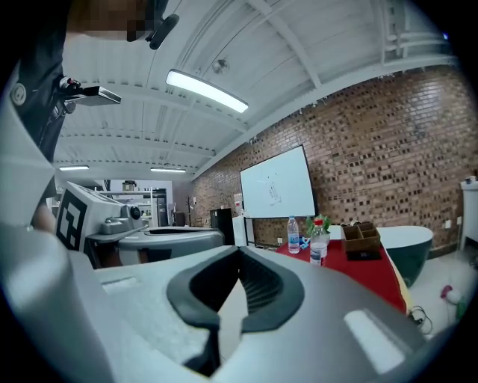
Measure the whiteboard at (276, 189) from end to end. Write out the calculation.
True size ≈ 88.9 cm
Edges: (272, 157), (281, 217)
Apparent size = √((281 − 272)² + (217 − 157)²) = 61 px
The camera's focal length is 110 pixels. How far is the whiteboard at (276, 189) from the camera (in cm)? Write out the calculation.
Depth = focal length × true size ÷ apparent size = 110 × 88.9 ÷ 61 = 160.3 cm
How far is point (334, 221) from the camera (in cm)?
124.3
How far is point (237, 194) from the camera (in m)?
2.372
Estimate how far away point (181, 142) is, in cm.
287.0
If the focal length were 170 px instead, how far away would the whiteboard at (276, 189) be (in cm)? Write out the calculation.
Depth = focal length × true size ÷ apparent size = 170 × 88.9 ÷ 61 = 247.8 cm
